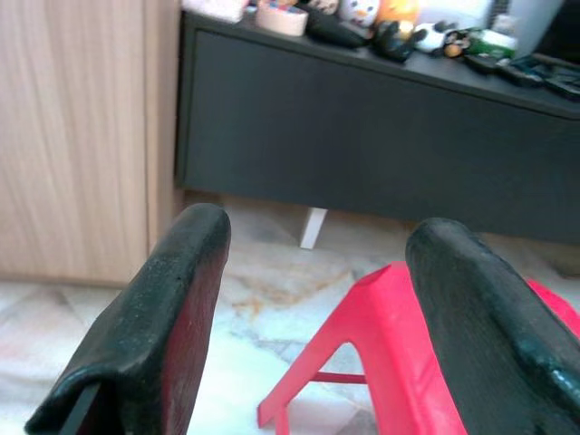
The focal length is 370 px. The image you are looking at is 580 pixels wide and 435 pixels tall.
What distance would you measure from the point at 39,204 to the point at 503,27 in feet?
3.830

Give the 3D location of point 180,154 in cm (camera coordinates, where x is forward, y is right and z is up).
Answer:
(73.2, -22.5, 12.0)

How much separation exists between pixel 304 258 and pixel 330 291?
0.127 m

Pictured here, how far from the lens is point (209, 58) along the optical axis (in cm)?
62.3

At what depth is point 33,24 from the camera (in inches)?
16.86

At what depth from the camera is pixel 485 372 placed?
0.216 feet

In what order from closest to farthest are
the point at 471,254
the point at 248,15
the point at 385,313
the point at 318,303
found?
the point at 471,254 < the point at 385,313 < the point at 248,15 < the point at 318,303

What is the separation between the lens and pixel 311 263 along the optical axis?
1.026 meters

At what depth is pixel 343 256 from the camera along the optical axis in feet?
3.542

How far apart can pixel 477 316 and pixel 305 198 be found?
76.5cm

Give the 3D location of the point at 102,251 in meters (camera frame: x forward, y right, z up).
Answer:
(0.661, -0.347, -0.068)

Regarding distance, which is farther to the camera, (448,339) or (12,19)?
(12,19)

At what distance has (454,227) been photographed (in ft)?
0.310

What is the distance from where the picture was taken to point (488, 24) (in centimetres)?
101.4

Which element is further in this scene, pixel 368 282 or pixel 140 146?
pixel 140 146

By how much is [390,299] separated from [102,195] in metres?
0.472

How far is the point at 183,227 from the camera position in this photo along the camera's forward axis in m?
0.086

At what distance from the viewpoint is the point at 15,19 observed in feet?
1.390

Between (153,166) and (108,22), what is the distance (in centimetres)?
20.1

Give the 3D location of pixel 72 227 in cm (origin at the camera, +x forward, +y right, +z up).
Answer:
(62.1, -37.7, -2.4)

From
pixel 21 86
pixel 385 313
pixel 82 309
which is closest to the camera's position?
pixel 385 313
